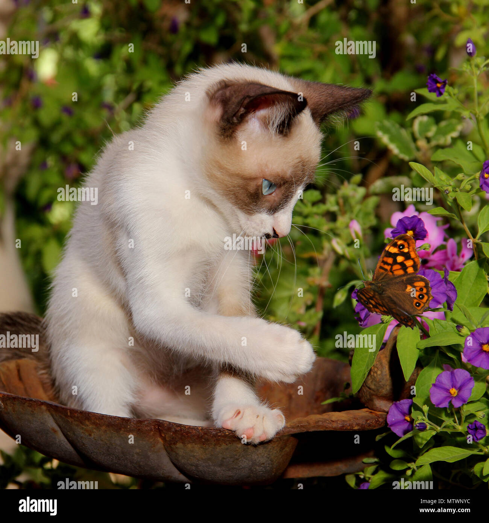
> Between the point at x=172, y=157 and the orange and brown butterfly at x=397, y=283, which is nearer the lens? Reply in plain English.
Of the two, the orange and brown butterfly at x=397, y=283 and the point at x=172, y=157, the one nearest the camera is the orange and brown butterfly at x=397, y=283.
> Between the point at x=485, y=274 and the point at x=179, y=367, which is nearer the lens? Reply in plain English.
Of the two, the point at x=179, y=367 and the point at x=485, y=274, the one nearest the camera is the point at x=485, y=274.
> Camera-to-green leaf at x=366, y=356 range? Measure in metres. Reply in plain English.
The green leaf at x=366, y=356 lies at roughly 0.435 m from the camera.
